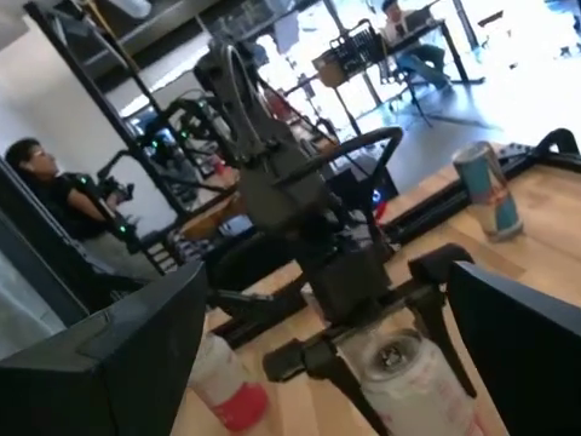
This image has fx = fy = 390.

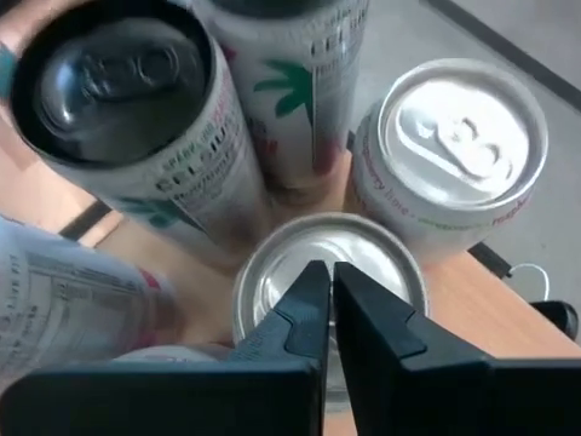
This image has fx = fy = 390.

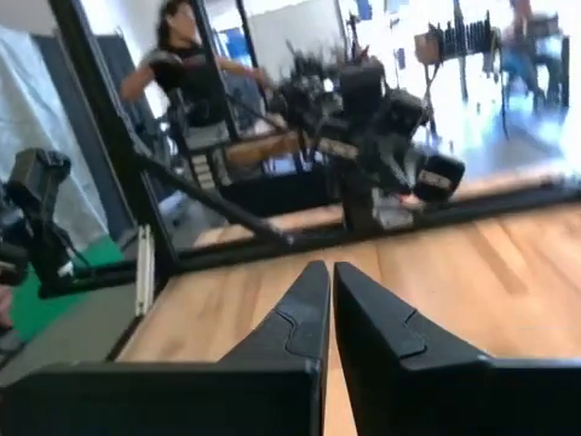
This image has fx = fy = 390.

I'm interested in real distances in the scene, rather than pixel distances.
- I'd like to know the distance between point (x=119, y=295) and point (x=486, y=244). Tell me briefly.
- Approximately 0.65 metres.
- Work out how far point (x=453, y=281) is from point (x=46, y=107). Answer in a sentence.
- I'd say 2.61 metres.
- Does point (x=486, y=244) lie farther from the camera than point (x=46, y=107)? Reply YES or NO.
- NO.
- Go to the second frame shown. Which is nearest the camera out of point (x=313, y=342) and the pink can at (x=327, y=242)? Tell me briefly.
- Should be point (x=313, y=342).
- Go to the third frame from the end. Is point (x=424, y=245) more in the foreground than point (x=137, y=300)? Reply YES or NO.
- NO.
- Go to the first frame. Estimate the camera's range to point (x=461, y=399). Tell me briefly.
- Roughly 0.27 metres.
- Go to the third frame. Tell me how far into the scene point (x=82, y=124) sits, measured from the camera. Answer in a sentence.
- That's 2.64 metres.
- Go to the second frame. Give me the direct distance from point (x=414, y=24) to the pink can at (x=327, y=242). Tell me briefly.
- Around 1.65 metres.
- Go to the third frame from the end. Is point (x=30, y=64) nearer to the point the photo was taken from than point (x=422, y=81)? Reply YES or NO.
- YES.
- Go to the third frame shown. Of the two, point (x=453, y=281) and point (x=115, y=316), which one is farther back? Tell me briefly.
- Point (x=115, y=316), by depth.
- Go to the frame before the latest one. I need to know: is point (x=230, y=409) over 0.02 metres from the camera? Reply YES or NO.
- YES.
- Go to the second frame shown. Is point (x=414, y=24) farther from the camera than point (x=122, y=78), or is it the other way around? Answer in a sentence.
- Point (x=414, y=24) is further away.
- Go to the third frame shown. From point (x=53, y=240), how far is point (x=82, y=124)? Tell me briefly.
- About 2.20 metres.
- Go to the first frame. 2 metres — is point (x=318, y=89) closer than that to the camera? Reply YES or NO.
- NO.
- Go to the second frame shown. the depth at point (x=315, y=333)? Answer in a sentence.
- Point (x=315, y=333) sits about 0.07 metres away.
